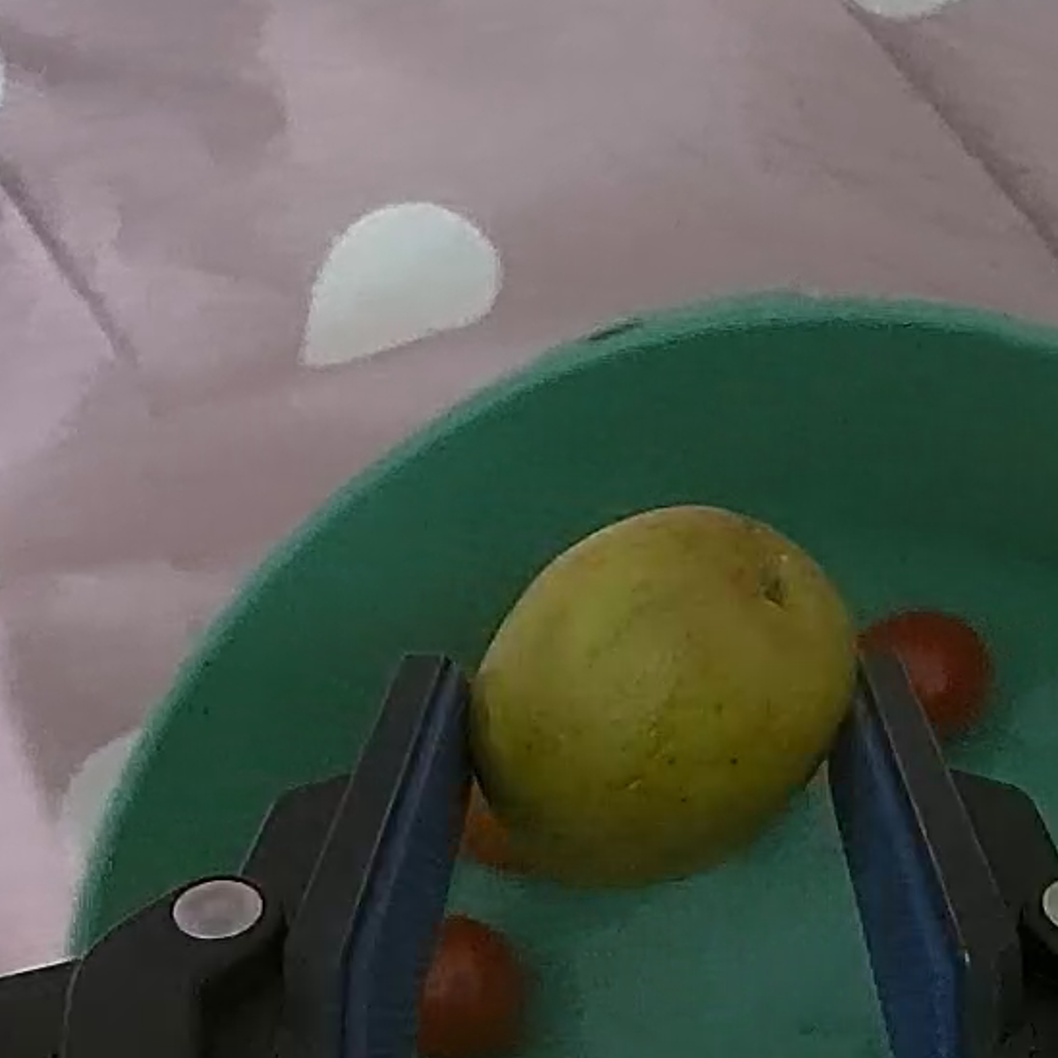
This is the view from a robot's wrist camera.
(1) For someone facing the lens head-on, which arm, right or left, would have to reach across their body to touch the small red tomato at (x=948, y=670)?
[1] right
[2] left
Solution: [1] right
(2) If a line-scan sensor read this frame column by column starting from the left edge, which would it capture first, the yellow-green fruit at (x=668, y=678) or the small red tomato at (x=948, y=670)?
[1] the yellow-green fruit
[2] the small red tomato
Solution: [1] the yellow-green fruit
(3) Towing the small red tomato at (x=948, y=670) and the yellow-green fruit at (x=668, y=678) away from the lens together, is the yellow-green fruit at (x=668, y=678) the trailing one?
[1] yes
[2] no
Solution: [1] yes
